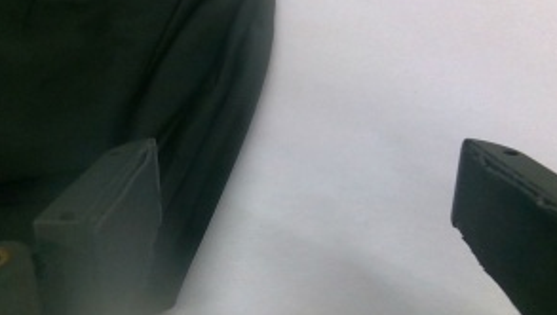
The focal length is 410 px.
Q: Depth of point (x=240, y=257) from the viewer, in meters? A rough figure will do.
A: about 0.14 meters
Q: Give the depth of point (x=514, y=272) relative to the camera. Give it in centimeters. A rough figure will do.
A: about 8 centimeters
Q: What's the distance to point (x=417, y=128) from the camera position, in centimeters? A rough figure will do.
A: about 17 centimeters
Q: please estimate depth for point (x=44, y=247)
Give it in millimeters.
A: about 63 millimeters
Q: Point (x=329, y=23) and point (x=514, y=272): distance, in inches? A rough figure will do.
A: about 6 inches
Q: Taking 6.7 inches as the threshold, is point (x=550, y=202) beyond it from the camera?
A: no
